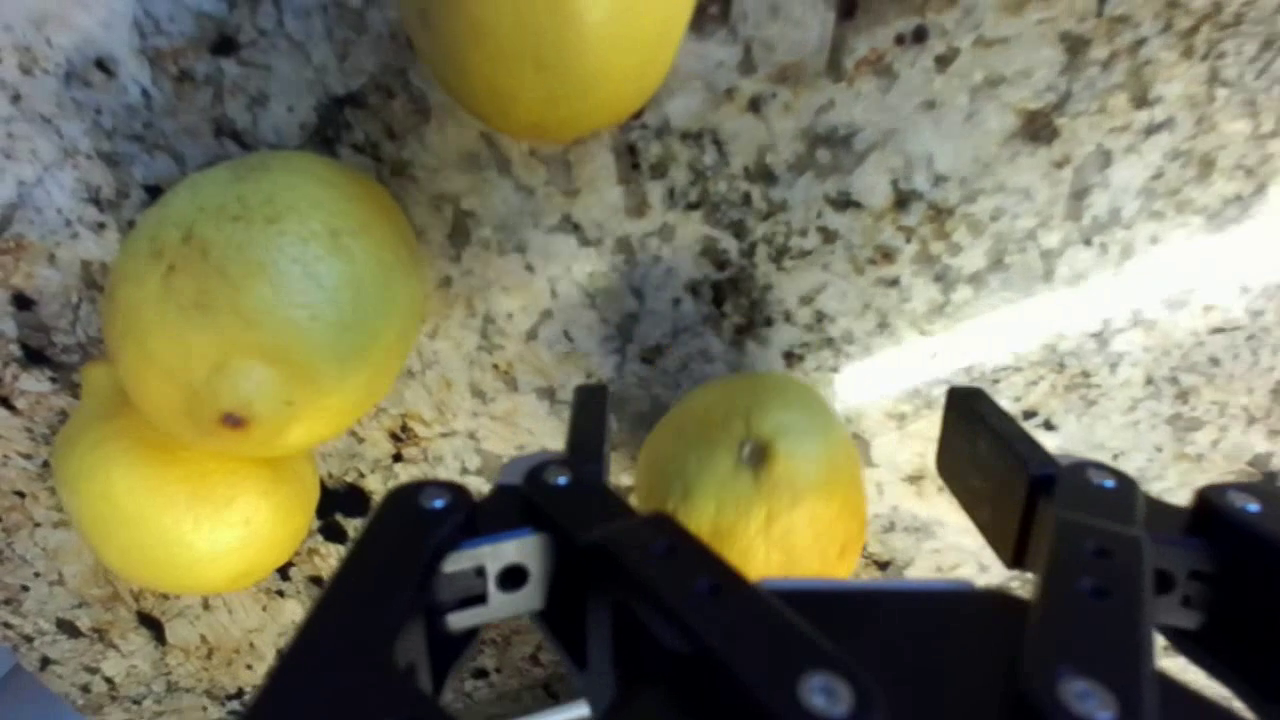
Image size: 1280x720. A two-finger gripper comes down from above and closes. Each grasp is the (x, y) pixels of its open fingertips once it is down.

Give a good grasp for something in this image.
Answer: [[143, 135], [414, 430]]

